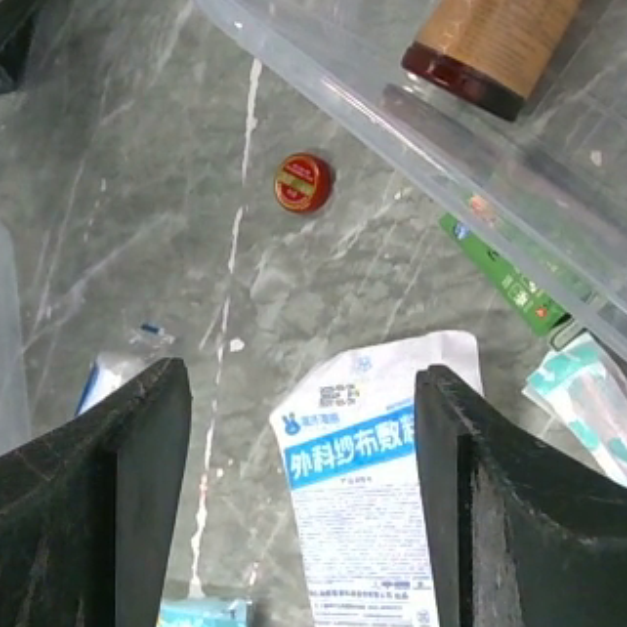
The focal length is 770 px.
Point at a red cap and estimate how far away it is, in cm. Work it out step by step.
Pixel: (305, 176)
Opposite edges: (304, 153), (304, 213)
Size in the image = 213 - 153 = 60 px
Physical size ≈ 2.6 cm
Depth = focal length × physical size / size in the image = 770 × 2.6 / 60 = 33.4 cm
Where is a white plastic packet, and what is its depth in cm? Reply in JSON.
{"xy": [344, 426], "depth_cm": 29.9}
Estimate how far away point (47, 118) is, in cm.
44.9
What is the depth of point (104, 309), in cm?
41.1
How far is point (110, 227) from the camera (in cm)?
41.1
